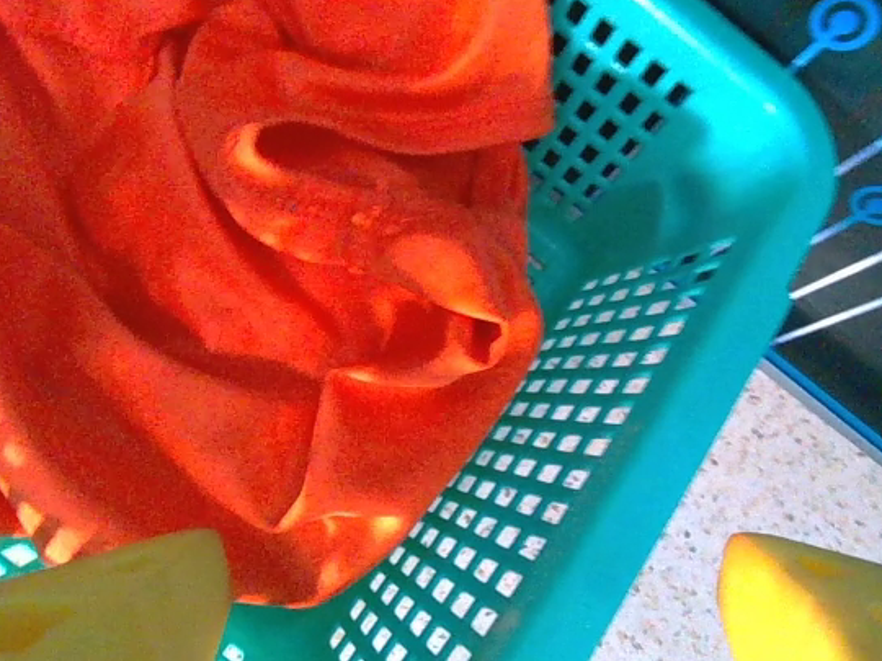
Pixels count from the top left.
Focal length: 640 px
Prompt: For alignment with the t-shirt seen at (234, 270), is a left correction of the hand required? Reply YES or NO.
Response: YES

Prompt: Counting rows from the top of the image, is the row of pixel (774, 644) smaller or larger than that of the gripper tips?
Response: larger

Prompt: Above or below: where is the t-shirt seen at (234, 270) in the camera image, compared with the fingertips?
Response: above

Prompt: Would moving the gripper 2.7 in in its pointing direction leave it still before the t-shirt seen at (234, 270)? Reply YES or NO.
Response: YES

